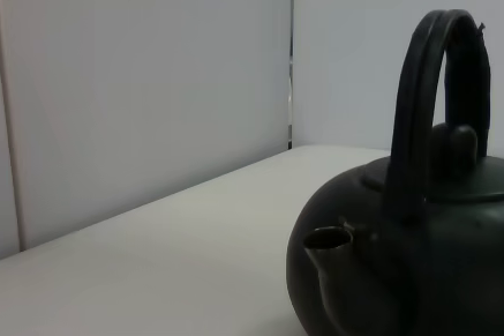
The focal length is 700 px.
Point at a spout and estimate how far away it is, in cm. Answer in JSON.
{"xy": [361, 307], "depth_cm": 25.7}
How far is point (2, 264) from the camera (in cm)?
47.7
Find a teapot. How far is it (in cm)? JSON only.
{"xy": [418, 255], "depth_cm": 26.4}
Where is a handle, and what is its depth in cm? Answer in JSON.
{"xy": [443, 32], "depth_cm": 27.5}
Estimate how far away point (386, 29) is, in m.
0.73
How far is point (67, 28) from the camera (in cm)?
50.7
